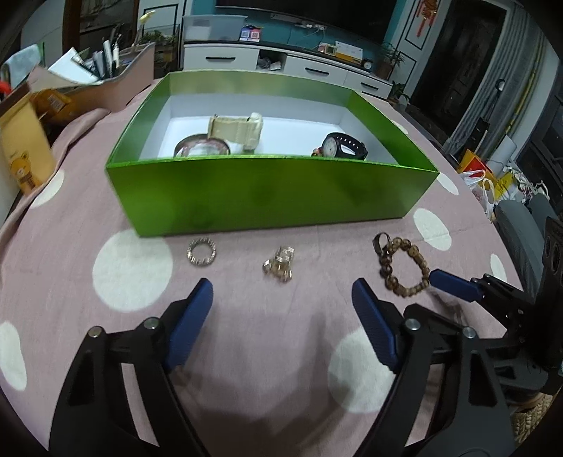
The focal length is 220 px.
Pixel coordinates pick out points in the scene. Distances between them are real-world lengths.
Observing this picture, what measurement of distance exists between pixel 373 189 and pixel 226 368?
0.172 meters

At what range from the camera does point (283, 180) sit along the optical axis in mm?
136

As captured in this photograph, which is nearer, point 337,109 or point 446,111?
point 337,109

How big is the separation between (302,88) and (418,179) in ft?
0.681

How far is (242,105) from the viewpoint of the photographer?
27.2cm

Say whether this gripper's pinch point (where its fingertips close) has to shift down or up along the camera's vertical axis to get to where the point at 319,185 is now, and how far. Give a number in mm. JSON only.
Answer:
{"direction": "up", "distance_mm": 61}

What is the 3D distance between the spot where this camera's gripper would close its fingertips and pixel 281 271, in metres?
0.023

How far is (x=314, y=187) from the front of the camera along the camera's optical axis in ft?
0.487

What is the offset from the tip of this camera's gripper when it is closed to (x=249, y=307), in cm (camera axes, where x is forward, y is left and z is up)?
(0.7, 2.2, -2.3)

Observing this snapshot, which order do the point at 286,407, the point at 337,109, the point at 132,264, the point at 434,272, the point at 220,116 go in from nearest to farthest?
the point at 286,407 → the point at 132,264 → the point at 434,272 → the point at 220,116 → the point at 337,109

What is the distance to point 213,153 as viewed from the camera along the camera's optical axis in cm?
22.2

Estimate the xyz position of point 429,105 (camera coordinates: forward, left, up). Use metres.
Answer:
(2.115, -2.027, 1.600)

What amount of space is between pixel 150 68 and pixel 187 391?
0.542 m

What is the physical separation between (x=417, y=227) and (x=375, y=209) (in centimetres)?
8.2

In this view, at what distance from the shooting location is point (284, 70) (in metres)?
1.504

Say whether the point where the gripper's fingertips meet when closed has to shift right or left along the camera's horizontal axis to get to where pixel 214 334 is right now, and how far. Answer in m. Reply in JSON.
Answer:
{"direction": "left", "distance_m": 0.043}

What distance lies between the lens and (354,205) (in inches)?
7.10

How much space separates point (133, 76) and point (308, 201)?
0.402m

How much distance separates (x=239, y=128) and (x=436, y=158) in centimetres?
45.9

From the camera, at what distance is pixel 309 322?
13.9 cm

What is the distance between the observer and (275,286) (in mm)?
151

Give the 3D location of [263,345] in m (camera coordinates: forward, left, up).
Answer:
(0.123, 0.012, -0.079)

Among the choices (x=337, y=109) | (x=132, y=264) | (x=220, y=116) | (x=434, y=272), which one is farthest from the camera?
(x=337, y=109)

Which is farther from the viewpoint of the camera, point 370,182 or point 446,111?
point 446,111

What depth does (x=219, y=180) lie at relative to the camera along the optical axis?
0.405ft

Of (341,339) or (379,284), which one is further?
(379,284)

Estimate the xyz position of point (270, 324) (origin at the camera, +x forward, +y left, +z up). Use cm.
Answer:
(13.3, 0.7, -6.8)
